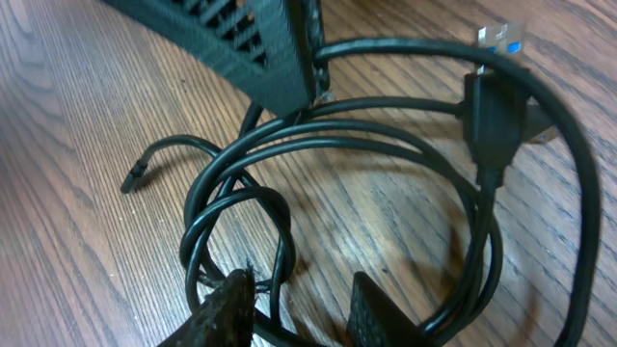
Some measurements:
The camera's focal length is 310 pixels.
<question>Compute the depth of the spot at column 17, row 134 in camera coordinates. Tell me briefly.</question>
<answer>The spot at column 17, row 134 lies at roughly 0.259 m from the camera.</answer>
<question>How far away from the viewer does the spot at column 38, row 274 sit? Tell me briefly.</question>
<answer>From the lens, the spot at column 38, row 274 is about 0.222 m away.</answer>
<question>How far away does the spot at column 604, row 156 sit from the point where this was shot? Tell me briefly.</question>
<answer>The spot at column 604, row 156 sits 0.124 m from the camera.</answer>
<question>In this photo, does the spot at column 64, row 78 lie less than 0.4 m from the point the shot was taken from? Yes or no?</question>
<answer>yes</answer>
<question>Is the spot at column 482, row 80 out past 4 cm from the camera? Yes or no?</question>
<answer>yes</answer>
